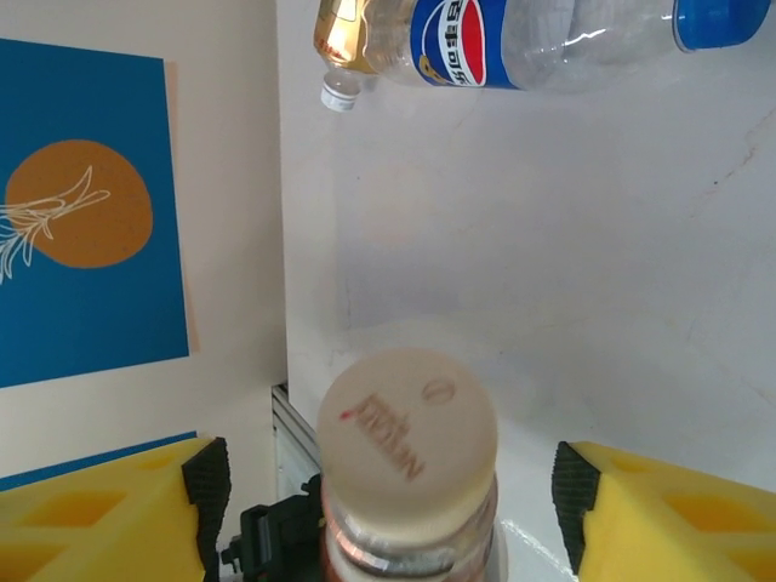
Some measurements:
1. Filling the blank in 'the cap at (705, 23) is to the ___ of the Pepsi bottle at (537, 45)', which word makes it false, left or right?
left
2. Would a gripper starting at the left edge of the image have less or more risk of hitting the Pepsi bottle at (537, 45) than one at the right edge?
less
